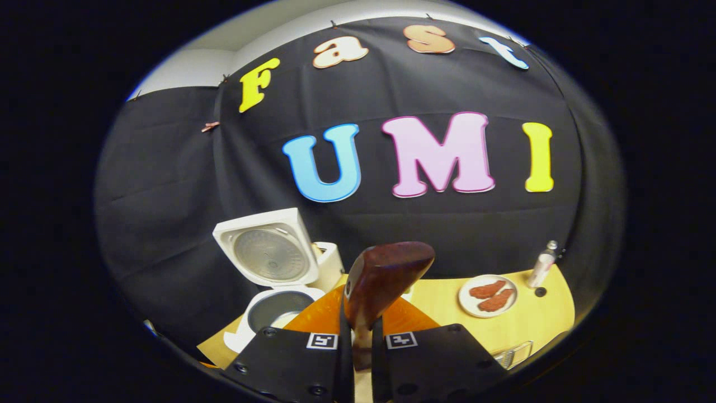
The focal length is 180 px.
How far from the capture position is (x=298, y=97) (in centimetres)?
54.6

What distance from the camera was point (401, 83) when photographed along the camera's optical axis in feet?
1.533

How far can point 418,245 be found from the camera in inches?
2.84

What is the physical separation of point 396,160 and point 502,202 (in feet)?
1.402

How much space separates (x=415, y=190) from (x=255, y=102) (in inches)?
32.42

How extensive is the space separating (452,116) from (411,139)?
175 mm

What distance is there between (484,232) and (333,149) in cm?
65.5

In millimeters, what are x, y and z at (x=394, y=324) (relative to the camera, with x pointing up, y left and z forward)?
(-73, -19, 76)

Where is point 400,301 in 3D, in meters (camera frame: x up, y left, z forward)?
(-0.073, -0.027, 0.102)

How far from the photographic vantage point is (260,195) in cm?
68.1

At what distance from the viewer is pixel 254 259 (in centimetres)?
38.0

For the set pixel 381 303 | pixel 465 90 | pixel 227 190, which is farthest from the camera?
pixel 227 190

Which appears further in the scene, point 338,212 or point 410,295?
point 338,212

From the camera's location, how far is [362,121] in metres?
0.552

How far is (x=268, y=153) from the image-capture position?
2.146 ft

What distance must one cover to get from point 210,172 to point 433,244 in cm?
108.9

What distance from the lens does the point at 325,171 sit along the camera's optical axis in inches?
25.24

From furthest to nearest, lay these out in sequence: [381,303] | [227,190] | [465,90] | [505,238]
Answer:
[227,190] > [505,238] > [465,90] > [381,303]

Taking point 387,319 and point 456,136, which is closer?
point 387,319

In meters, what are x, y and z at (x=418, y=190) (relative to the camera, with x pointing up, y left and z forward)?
(0.061, -0.198, 0.583)

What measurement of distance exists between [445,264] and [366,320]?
26.69 inches

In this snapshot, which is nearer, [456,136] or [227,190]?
[456,136]

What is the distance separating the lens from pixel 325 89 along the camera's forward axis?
0.525 m
